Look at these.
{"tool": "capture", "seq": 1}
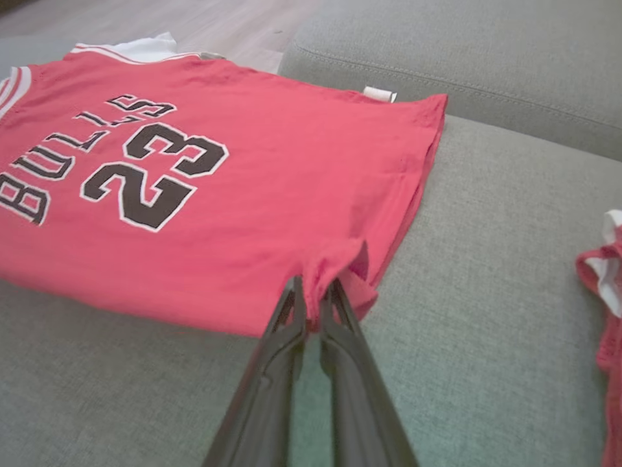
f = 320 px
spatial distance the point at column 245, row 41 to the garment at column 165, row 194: 1.227 m
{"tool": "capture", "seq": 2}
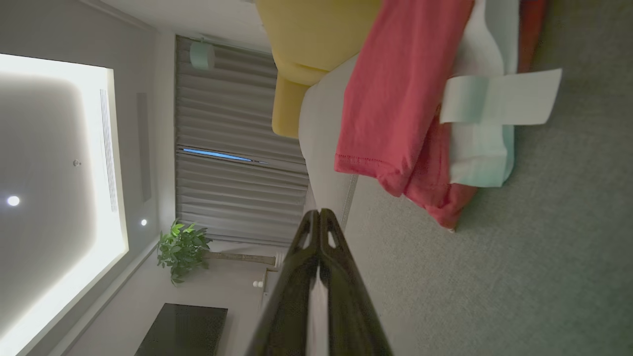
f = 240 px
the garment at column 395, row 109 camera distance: 0.179 m
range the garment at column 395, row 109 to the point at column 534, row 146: 0.087 m
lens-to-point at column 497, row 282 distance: 0.133 m
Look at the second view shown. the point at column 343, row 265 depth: 0.073 m
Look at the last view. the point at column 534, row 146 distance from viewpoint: 0.124 m
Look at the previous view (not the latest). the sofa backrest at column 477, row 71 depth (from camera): 0.402 m
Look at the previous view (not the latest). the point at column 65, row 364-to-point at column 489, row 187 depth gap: 0.077 m
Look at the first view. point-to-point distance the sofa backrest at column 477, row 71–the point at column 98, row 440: 0.497 m
